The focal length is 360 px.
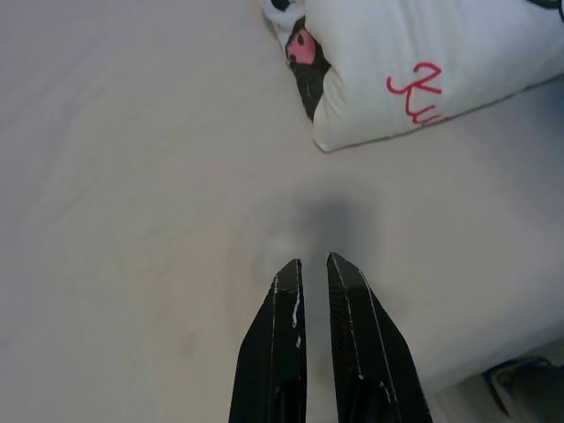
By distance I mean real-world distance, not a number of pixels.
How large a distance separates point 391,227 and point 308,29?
0.601ft

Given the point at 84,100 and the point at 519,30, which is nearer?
the point at 519,30

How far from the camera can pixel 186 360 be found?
356 mm

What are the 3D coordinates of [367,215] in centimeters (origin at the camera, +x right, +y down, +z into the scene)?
(7.6, 0.3, 33.0)

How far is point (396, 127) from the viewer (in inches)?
12.16

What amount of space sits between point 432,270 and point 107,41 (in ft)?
1.621

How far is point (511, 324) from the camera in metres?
0.283

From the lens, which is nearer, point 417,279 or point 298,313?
point 298,313

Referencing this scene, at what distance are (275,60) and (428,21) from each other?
179mm

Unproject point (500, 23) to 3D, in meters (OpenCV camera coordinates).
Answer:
(0.154, -0.135, 0.254)

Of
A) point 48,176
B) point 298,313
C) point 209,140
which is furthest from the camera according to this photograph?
point 48,176

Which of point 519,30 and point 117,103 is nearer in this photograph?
point 519,30

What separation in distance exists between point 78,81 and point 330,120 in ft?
1.236

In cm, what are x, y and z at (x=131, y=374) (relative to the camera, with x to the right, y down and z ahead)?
(-15.9, 16.9, 37.2)

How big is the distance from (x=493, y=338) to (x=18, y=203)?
1.860ft

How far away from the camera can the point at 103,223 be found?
1.392 feet

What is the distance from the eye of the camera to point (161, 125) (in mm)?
427

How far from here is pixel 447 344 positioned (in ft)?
0.957

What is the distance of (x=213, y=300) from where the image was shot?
1.181ft

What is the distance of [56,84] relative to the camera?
0.497 meters

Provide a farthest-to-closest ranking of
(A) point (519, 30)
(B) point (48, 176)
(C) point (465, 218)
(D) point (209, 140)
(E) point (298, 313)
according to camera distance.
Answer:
(B) point (48, 176), (D) point (209, 140), (C) point (465, 218), (A) point (519, 30), (E) point (298, 313)

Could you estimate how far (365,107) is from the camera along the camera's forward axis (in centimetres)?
29.3

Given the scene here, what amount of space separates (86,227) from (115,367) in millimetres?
166
